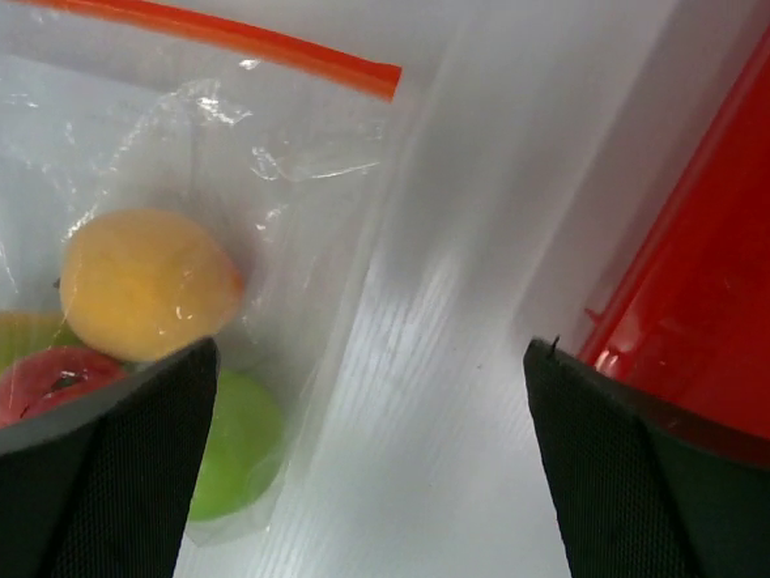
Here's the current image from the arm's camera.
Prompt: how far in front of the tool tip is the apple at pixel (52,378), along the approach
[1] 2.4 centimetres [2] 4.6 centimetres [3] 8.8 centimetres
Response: [2]

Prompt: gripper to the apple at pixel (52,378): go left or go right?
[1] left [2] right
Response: [1]

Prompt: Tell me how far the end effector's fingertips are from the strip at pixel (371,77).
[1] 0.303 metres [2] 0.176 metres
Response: [2]

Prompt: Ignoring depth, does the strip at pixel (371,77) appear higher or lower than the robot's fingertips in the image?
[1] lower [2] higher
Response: [2]

